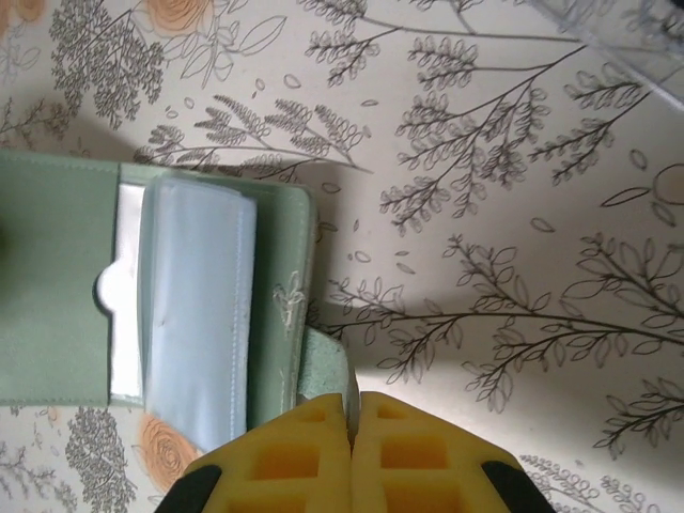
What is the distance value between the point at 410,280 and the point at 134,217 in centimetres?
11.6

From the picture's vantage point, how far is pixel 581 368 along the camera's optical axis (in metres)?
0.100

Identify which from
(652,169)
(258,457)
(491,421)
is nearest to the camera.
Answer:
(258,457)

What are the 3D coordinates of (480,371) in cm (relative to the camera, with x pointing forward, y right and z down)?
(11.2, 3.6, 3.1)

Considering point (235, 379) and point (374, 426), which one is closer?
point (374, 426)

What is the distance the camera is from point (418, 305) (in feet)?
0.391

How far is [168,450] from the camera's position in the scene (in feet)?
0.596

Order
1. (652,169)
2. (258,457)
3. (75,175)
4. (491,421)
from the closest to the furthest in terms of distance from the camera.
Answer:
(258,457) → (652,169) → (491,421) → (75,175)

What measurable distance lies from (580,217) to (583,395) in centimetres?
4.3

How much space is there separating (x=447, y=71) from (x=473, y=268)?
0.172 ft

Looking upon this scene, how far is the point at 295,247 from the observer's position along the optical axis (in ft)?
0.415

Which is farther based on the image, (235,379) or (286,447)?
(235,379)

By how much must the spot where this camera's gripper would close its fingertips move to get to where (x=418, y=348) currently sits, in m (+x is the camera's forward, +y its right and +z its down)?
(0.027, 0.020, -0.009)

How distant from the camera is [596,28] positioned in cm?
9.2

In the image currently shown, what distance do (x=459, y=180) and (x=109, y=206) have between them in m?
0.137

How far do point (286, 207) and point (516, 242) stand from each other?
0.066m

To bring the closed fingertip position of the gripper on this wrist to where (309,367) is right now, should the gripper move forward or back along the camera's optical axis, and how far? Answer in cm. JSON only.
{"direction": "forward", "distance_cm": 3.9}

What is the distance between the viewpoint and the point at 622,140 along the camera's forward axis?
0.092m

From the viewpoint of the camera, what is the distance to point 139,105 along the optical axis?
170mm

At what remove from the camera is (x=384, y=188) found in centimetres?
12.1

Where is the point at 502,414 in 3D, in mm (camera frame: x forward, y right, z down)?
(110, 42, 42)

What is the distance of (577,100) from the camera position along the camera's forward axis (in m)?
0.095

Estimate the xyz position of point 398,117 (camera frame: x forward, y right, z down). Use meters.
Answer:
(0.117, 0.015, -0.039)

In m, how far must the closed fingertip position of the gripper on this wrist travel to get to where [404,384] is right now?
0.034

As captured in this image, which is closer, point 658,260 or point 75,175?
point 658,260

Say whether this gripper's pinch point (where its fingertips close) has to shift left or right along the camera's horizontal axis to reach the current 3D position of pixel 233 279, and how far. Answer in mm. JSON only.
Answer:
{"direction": "left", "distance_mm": 35}

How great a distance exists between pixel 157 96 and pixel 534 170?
0.143m
